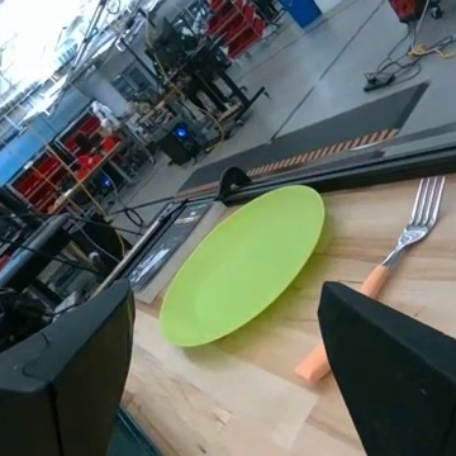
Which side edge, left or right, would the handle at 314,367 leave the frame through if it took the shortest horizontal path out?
right
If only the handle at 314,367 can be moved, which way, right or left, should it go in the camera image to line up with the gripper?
left
